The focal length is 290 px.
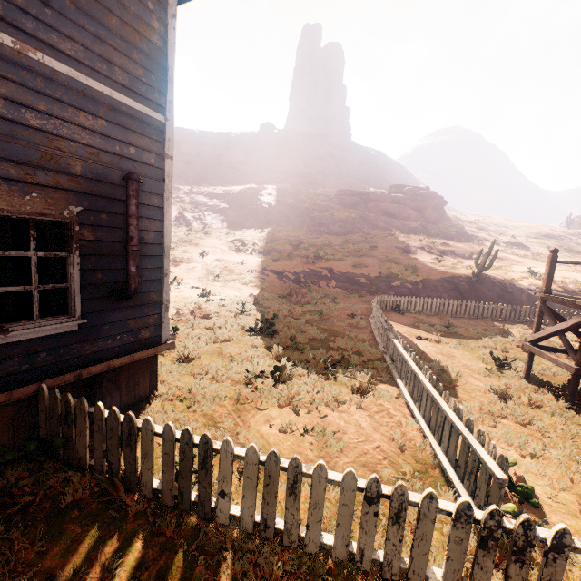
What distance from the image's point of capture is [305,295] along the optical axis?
58.4 ft

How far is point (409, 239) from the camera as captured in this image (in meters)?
32.6

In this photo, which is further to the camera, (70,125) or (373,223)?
(373,223)

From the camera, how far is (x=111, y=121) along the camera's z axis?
421 centimetres

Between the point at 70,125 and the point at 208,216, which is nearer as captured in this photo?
the point at 70,125

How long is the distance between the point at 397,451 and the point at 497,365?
619cm

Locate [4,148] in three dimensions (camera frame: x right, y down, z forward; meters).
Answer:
(-3.22, -1.60, 3.27)

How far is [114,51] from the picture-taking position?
4137 mm

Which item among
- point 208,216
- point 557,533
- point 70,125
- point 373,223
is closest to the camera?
point 557,533

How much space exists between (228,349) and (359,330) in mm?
5703

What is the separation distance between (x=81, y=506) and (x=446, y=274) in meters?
21.7

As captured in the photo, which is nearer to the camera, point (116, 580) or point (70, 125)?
point (116, 580)

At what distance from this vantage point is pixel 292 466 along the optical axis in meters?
2.91

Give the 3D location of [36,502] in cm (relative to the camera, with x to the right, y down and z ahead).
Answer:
(-291, 243, 333)

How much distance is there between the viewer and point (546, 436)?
5.31 metres

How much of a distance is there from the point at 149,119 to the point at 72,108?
3.80 ft

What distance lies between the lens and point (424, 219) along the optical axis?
43688mm

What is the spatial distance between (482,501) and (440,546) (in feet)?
2.41

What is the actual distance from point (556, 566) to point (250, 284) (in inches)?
737

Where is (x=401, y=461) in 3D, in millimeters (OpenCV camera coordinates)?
(1721, 2648, 4496)

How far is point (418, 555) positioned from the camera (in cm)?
271

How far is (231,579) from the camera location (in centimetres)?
276

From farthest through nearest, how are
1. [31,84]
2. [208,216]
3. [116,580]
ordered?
[208,216]
[31,84]
[116,580]
